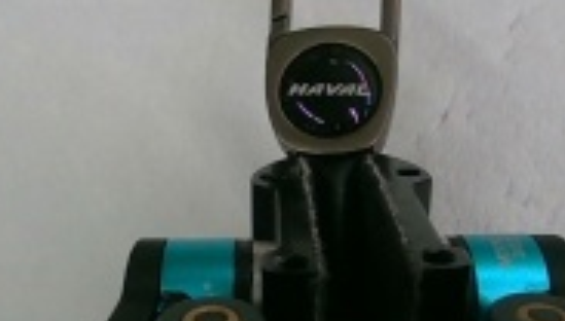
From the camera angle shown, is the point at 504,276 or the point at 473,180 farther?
the point at 473,180

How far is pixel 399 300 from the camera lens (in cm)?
8.5

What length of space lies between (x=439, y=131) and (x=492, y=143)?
0.011m

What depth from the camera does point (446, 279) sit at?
0.258 ft

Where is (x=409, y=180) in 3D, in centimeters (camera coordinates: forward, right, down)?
(10.6, 2.0, 0.3)

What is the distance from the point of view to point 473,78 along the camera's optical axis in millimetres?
152

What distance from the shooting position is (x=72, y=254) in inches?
5.97

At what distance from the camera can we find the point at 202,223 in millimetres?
150

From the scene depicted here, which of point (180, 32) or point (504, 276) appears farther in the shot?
point (180, 32)

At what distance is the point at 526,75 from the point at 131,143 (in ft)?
0.299

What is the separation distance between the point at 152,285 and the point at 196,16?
0.094 meters

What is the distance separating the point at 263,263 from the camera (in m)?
0.081

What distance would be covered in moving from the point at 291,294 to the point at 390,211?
0.021 m

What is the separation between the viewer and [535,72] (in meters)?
0.151

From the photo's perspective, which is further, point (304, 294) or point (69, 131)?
point (69, 131)

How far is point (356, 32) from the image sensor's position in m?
0.113

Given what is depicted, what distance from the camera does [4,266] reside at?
0.153 metres

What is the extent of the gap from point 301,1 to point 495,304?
106 millimetres

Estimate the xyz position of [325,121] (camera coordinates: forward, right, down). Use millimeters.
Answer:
(114, 7, -6)

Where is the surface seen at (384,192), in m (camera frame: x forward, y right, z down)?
(0.096, 0.014, 0.005)

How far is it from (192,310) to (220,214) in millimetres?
77
